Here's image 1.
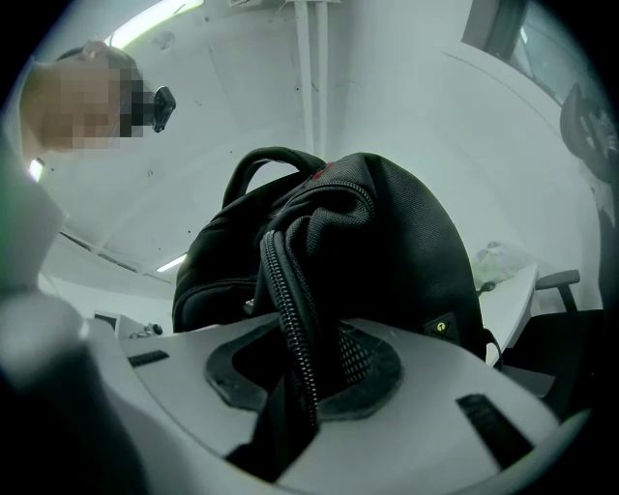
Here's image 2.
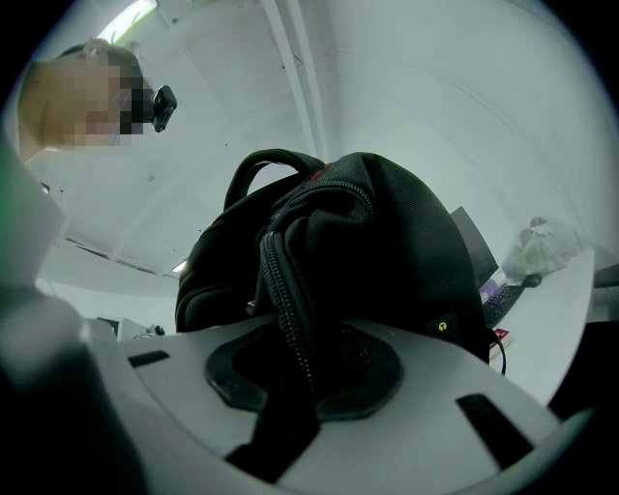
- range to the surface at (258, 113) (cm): 148
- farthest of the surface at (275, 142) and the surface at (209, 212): surface at (209, 212)
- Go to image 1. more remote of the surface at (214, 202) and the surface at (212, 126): surface at (214, 202)
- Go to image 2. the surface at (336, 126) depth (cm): 165
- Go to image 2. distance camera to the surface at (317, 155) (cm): 195
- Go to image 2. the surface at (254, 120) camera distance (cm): 154
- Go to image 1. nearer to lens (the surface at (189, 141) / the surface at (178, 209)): surface at (189, 141)
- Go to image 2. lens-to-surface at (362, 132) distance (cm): 125
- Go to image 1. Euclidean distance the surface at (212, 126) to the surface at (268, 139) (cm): 80
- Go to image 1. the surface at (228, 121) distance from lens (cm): 142
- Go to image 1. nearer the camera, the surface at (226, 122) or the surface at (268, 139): surface at (226, 122)
